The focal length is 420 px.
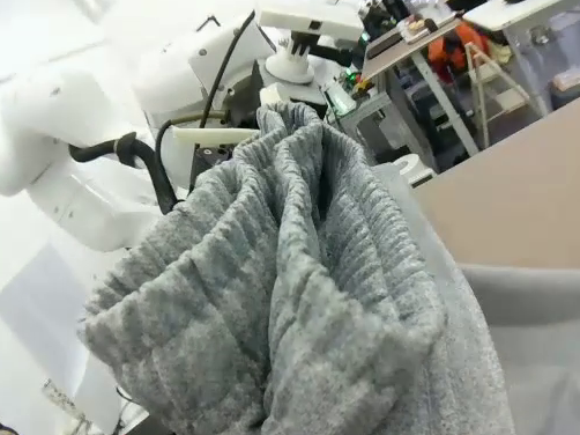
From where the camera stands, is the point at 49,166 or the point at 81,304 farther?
the point at 81,304

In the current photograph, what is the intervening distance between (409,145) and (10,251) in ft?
9.004

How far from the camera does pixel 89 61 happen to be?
3492mm

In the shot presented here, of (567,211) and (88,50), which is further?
(88,50)

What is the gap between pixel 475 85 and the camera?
93.64 inches

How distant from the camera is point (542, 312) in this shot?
1.227 ft

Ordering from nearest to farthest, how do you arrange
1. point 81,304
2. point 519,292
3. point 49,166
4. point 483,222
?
1. point 519,292
2. point 483,222
3. point 49,166
4. point 81,304

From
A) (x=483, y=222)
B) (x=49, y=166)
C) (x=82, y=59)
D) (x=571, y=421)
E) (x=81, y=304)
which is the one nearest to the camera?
(x=571, y=421)

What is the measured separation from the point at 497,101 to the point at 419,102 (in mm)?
643

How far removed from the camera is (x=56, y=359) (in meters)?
0.741

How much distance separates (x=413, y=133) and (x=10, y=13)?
3524 mm

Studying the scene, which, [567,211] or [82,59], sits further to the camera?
[82,59]

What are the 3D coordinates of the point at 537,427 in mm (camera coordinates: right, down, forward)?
(212, 179, 285)

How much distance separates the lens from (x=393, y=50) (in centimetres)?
216.6

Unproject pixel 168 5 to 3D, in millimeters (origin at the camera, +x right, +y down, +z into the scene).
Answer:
(-1193, -2057, 3612)

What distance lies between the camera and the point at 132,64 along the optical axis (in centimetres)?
389.3

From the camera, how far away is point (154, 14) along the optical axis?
366.1 centimetres

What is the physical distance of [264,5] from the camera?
10.45 inches

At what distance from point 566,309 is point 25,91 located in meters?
0.800

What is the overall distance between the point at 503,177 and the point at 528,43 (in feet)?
11.740

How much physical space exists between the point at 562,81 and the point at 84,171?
6.198 feet

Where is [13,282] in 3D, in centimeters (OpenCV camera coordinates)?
(-60.5, 13.6, 77.1)

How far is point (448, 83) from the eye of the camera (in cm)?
329.1
